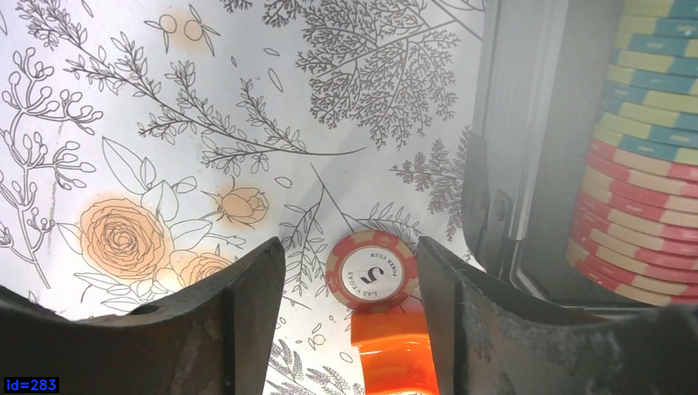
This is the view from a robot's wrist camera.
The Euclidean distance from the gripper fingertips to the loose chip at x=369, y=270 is sixteen millimetres.
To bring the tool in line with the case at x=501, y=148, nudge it right.
